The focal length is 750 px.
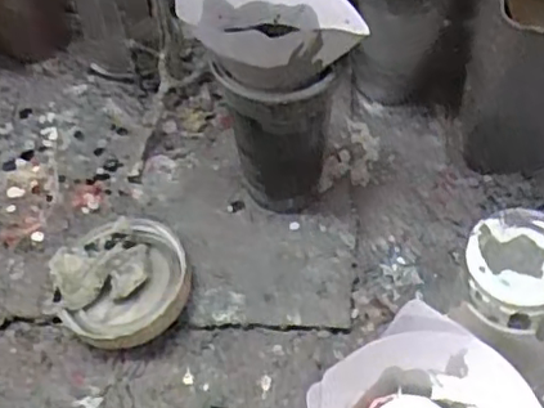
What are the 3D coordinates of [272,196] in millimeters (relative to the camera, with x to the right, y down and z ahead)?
(0, -6, 594)

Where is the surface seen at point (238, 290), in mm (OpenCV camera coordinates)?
(-26, 66, 581)

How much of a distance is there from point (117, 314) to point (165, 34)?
23.6 centimetres

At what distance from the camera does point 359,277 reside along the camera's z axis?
58.9 centimetres

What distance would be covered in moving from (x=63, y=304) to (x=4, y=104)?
0.705 feet

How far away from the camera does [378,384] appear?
424 millimetres

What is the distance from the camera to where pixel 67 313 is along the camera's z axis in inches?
21.81

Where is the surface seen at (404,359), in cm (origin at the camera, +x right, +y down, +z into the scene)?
(7.5, 8.7, 42.3)

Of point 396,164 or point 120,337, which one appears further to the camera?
point 396,164

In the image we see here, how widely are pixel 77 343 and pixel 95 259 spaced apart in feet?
0.211

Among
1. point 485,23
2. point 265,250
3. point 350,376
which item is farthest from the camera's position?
point 265,250

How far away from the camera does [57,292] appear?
0.558 metres

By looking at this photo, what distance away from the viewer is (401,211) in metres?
0.614

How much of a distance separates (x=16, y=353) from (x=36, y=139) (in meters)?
0.185

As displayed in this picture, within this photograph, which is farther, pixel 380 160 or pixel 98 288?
pixel 380 160

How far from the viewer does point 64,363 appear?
571mm

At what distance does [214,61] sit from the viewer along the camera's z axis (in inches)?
19.09

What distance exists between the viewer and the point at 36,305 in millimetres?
583

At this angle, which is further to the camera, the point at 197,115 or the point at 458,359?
the point at 197,115

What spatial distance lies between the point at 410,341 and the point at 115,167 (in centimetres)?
32.0

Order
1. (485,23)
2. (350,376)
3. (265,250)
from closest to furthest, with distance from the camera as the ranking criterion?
(350,376) → (485,23) → (265,250)

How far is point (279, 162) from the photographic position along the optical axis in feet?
1.801

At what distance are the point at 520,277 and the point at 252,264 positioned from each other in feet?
0.760
